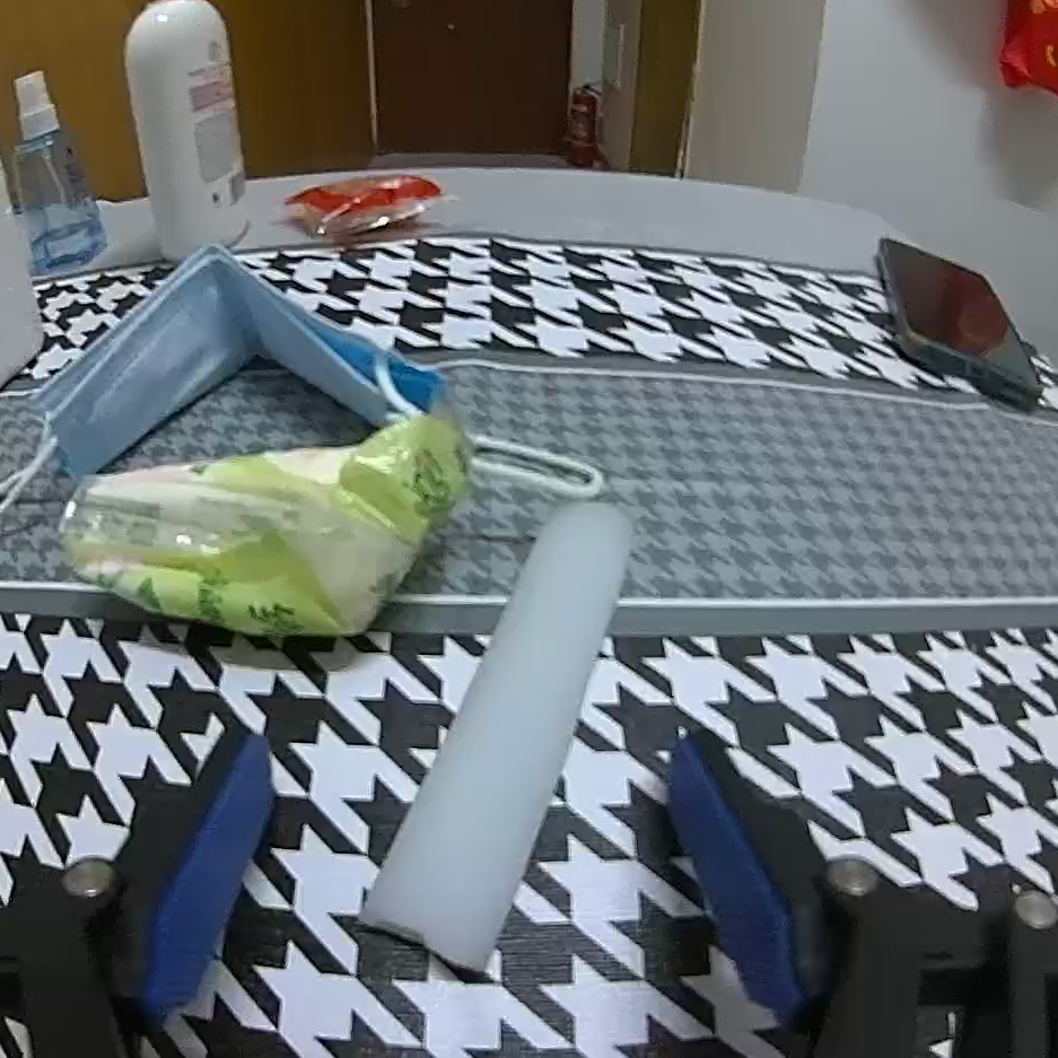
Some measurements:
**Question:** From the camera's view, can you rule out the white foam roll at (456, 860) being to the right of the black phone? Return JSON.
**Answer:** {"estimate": "yes"}

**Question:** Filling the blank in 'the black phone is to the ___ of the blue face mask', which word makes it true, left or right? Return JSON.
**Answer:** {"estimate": "right"}

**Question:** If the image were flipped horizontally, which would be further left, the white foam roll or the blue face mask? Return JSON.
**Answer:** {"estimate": "the white foam roll"}

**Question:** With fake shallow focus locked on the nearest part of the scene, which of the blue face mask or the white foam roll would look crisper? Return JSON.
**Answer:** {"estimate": "the white foam roll"}

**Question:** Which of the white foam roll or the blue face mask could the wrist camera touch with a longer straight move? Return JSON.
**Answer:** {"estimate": "the blue face mask"}

